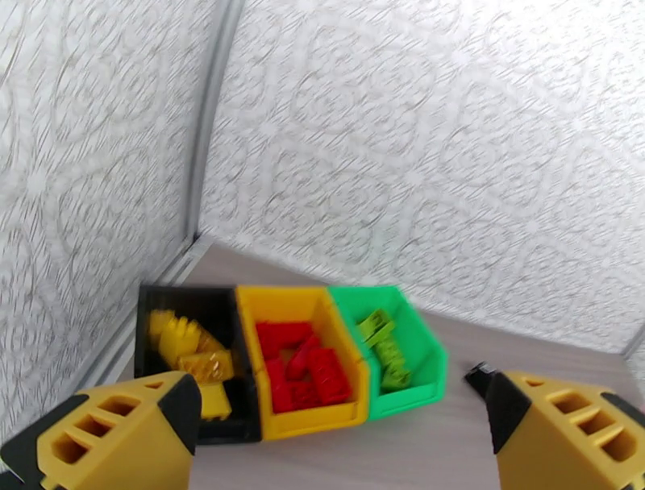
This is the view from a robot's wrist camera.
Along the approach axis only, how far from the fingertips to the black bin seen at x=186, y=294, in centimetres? 23.9 centimetres
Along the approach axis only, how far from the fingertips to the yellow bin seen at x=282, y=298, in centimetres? 28.3 centimetres
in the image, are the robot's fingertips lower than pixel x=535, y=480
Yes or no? No
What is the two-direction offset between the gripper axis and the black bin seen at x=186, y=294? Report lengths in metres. Left by 0.168 metres and down by 0.137 metres
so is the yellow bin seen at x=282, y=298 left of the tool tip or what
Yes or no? Yes
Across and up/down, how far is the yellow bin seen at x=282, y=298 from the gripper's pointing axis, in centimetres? Left by 6.1 centimetres and down by 17.1 centimetres
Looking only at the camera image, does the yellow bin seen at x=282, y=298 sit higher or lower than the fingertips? Higher
